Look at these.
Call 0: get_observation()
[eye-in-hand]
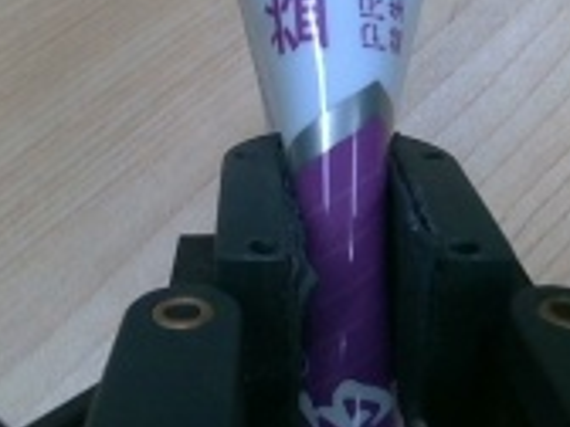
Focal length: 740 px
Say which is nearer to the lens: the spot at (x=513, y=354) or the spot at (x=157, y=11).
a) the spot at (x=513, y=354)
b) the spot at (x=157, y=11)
a
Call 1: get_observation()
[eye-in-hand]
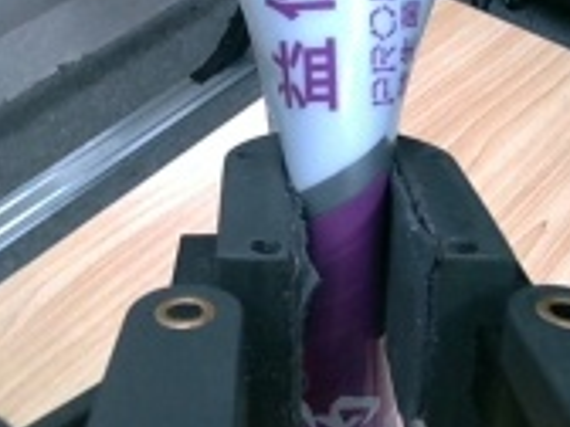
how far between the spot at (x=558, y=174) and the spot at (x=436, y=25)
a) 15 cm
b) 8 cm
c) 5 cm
a
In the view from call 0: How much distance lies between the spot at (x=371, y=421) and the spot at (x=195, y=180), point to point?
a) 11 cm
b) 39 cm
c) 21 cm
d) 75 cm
a
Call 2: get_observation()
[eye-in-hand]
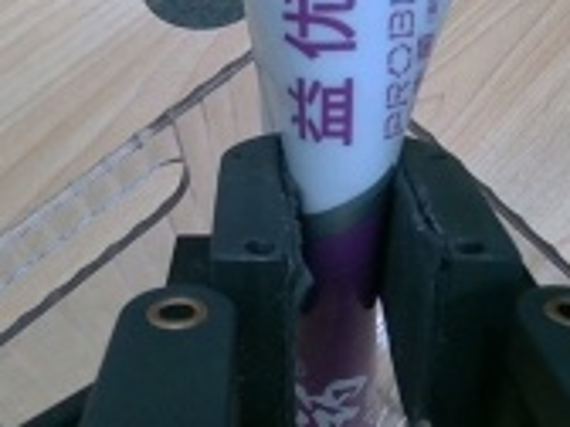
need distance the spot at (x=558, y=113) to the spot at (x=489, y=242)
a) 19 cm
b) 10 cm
a
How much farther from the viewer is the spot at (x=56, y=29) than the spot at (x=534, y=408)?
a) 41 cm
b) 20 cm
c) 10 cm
b
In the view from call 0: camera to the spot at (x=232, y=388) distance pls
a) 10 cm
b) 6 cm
b
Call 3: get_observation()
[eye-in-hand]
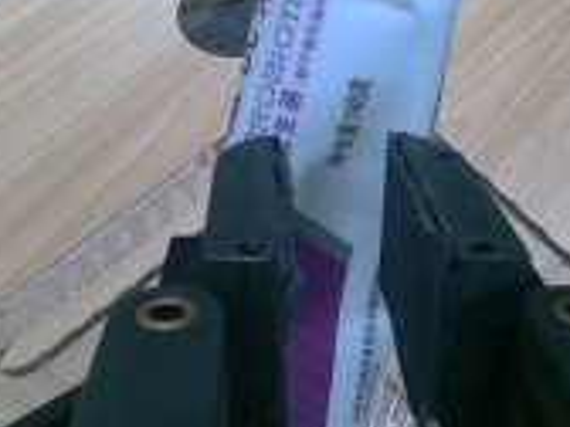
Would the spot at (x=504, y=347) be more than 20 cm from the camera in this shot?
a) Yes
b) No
b
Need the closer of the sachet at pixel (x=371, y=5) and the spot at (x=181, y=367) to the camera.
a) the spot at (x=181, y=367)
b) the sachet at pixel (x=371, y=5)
a
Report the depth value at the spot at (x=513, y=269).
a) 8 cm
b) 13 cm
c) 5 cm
a
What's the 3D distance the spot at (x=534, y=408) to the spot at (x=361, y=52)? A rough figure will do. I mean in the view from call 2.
4 cm.
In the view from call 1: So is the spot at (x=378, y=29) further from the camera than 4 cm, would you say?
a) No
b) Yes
b
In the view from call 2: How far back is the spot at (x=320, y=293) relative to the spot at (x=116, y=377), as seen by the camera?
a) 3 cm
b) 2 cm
a
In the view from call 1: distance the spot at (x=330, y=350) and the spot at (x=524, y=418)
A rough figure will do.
3 cm.
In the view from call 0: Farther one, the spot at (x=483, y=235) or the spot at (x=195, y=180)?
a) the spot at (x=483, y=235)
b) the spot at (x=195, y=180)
b
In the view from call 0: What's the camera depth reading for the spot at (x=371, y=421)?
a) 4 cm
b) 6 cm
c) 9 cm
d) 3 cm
c
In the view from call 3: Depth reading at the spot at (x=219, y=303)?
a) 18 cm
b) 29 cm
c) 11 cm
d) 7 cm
d
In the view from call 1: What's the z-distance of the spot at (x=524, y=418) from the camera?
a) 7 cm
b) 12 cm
a
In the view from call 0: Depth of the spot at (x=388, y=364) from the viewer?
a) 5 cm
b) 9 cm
b
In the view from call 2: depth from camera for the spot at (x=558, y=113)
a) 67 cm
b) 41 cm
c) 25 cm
c
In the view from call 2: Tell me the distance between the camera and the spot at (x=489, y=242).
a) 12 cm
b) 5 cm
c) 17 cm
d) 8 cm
d
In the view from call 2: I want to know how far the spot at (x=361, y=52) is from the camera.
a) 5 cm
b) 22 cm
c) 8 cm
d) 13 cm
c
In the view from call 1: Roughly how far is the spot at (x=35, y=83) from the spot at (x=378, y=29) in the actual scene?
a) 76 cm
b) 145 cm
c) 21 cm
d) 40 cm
b
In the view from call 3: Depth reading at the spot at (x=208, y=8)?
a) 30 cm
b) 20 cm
a
